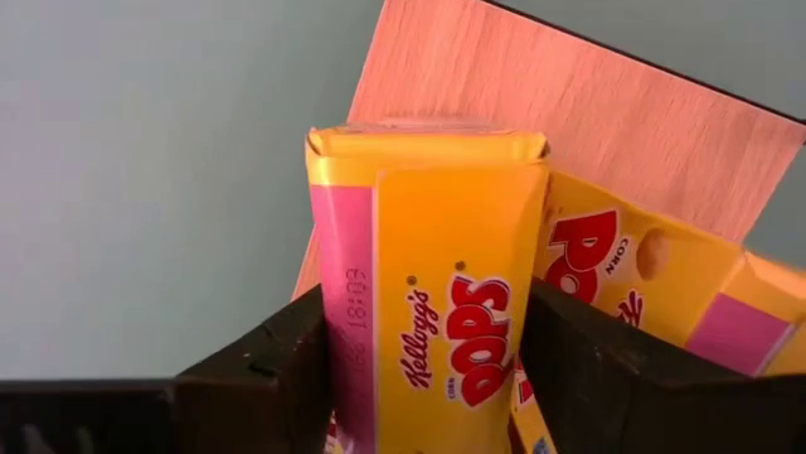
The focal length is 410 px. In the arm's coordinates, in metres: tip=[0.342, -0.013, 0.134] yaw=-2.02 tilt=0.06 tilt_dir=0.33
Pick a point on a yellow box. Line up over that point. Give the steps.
Yellow box: at (433, 278)
Going straight down, the gripper lands at: (443, 298)
Gap right in the image ≈ -0.004 m
Gap up in the image ≈ 0.022 m
Image right, in the arm's axes = (cos(yaw), sin(yaw)) = (cos(-2.02), sin(-2.02)) = (-0.434, -0.901)
Image up, in the arm's axes = (-sin(yaw), cos(yaw)) = (0.901, -0.434)
Move = gap right × image right + gap up × image up = -0.004 × (-0.434, -0.901) + 0.022 × (0.901, -0.434) = (0.022, -0.006) m
Goal = tip + move = (0.342, -0.013) + (0.022, -0.006) = (0.364, -0.019) m
Length of the move = √(0.022² + (-0.006)²) = 0.023 m
Lined up before the move (within 0.02 m)? 0.023 ≥ 0.02, so no
